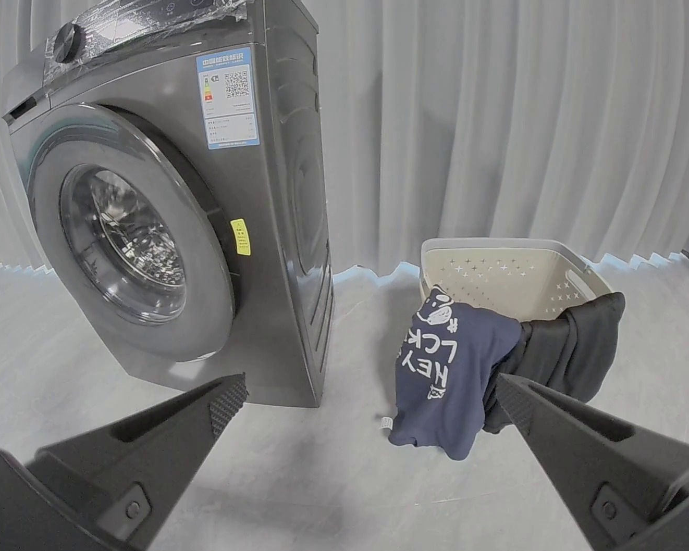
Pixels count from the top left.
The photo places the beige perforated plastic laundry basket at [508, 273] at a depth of 24.2 inches.
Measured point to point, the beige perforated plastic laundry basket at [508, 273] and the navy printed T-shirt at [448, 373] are 14.5 inches apart.
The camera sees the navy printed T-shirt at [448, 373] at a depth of 15.6 inches.
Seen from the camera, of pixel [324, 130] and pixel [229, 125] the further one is pixel [324, 130].
